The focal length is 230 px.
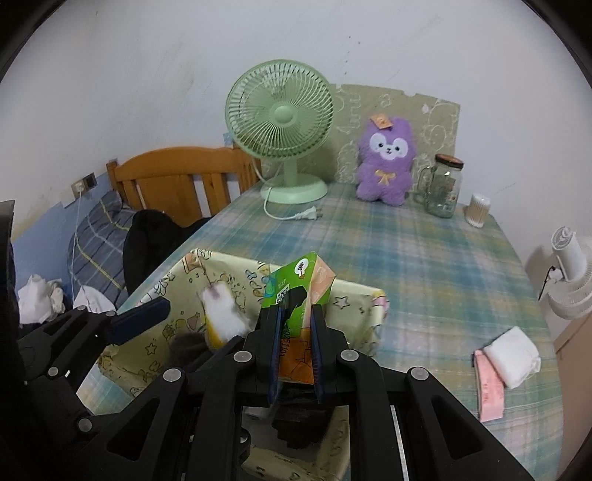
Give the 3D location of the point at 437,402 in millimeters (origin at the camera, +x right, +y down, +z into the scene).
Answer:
(47, 49, 52)

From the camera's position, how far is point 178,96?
1.894 ft

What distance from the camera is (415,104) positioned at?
1.354ft

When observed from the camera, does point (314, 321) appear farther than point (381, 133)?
No

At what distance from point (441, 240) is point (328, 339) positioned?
408mm

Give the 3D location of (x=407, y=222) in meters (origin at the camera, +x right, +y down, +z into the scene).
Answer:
(0.239, -0.068, 0.435)

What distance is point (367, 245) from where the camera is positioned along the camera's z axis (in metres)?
0.38

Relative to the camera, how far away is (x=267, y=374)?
72 millimetres

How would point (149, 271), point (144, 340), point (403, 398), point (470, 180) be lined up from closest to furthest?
point (403, 398) → point (144, 340) → point (470, 180) → point (149, 271)

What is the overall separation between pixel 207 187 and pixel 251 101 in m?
0.47

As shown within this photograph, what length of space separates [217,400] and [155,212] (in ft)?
2.80

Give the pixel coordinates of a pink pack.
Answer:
(488, 385)

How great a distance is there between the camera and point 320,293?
122mm

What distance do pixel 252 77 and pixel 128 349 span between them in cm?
44.7

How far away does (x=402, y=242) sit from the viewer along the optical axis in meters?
0.38

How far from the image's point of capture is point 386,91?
42.0 centimetres

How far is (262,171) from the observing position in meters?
0.68

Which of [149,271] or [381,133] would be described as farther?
[149,271]

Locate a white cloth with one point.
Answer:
(513,355)
